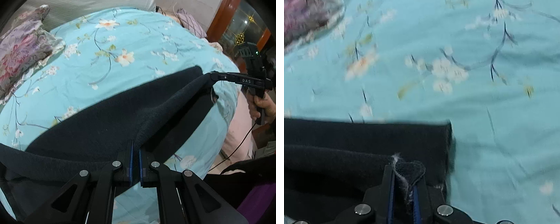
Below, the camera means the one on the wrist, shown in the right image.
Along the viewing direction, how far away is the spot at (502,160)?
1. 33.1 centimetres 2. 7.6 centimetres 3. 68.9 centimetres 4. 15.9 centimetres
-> 4
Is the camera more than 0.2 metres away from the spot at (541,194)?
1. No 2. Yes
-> 1
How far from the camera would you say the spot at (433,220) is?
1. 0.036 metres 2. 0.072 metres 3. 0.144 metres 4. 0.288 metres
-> 2
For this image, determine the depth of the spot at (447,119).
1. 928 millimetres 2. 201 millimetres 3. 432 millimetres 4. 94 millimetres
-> 2
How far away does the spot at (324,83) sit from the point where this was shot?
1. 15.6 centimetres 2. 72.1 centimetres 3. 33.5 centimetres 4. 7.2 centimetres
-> 3
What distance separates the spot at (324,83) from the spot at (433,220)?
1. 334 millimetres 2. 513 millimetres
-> 1
